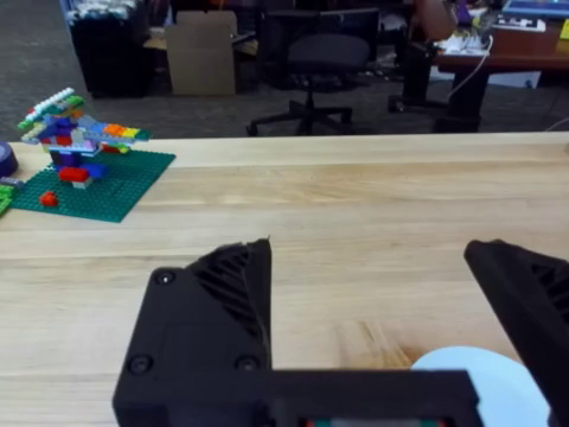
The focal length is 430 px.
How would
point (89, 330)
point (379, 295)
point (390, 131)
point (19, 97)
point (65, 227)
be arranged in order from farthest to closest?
point (19, 97) → point (390, 131) → point (65, 227) → point (379, 295) → point (89, 330)

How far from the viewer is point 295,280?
0.415 meters

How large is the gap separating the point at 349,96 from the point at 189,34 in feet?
3.900

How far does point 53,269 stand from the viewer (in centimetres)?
42.4

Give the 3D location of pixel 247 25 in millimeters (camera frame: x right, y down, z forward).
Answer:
(-292, -1461, 3368)

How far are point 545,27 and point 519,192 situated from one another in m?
1.439

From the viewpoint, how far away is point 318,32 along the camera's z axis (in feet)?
7.173

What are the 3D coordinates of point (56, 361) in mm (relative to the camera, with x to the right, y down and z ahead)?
(-183, 118, 340)

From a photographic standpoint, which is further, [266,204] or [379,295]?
[266,204]

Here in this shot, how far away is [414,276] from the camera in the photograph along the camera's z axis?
0.418 meters

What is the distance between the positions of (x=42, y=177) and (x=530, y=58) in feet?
4.632

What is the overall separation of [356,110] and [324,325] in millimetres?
2683

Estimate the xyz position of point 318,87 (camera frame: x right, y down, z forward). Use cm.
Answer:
(17.5, -65.6, 225.7)

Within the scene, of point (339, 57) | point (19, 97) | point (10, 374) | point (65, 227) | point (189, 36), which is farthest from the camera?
point (19, 97)

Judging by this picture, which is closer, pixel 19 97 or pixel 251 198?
pixel 251 198

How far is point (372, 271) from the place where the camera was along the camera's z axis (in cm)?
42.6

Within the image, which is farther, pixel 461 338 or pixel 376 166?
pixel 376 166

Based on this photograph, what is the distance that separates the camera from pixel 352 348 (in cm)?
35.1

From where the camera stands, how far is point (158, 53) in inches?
141.97

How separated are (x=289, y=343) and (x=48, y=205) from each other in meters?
0.350

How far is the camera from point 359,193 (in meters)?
0.537

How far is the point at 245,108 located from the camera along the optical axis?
3.055m

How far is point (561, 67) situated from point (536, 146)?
94.5cm
